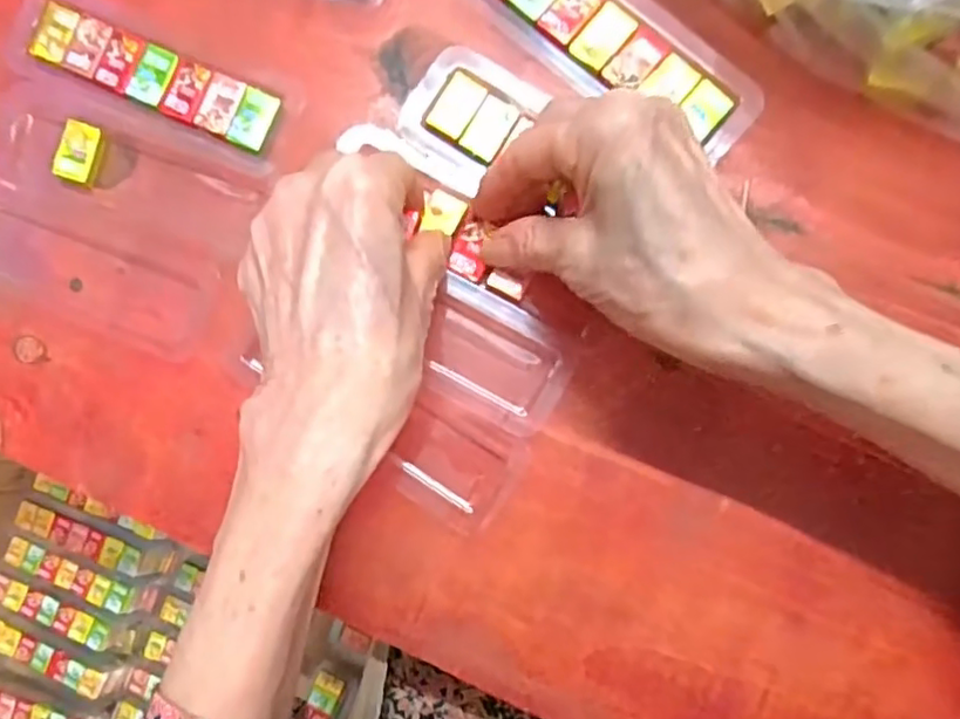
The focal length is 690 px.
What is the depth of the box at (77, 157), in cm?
31.4
